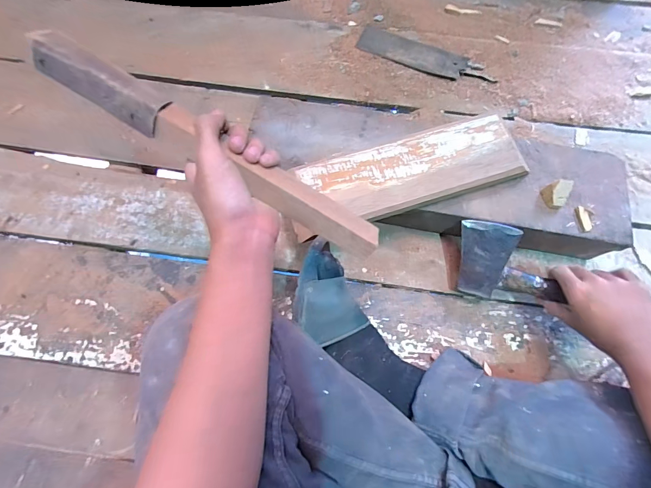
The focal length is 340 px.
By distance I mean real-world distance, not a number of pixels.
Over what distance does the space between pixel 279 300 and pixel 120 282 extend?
0.251 metres

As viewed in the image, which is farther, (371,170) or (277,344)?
(371,170)

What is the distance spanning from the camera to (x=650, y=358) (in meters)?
0.347

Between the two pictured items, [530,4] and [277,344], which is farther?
[530,4]

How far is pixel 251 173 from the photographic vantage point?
0.296 metres

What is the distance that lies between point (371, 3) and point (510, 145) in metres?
0.472

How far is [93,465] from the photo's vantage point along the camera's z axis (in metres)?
0.467

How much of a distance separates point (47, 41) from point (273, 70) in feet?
1.533

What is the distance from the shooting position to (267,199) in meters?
0.311

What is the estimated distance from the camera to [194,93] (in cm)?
65.5

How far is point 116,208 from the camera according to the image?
22.54 inches

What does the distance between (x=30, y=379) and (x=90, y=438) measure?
0.439ft

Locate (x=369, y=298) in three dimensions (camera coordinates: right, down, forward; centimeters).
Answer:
(6.9, 8.5, 53.5)

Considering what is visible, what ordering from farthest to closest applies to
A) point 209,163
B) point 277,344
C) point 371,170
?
point 371,170, point 277,344, point 209,163

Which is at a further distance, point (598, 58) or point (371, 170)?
point (598, 58)

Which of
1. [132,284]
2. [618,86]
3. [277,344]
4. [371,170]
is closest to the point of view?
[277,344]

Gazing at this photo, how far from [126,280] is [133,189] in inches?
6.24

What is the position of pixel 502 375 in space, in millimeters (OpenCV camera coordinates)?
(261, 193, 503)

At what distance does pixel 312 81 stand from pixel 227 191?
1.611 ft

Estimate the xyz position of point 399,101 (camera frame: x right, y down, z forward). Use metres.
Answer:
(0.142, -0.272, 0.654)

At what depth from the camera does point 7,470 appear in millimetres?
461

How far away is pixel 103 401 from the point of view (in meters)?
0.491

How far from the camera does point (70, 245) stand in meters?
0.555
